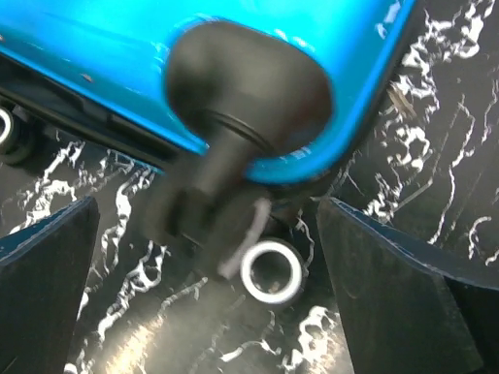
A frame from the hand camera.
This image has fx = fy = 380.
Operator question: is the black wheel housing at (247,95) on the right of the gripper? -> Yes.
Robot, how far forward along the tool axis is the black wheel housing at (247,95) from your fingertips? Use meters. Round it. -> 0.05 m.
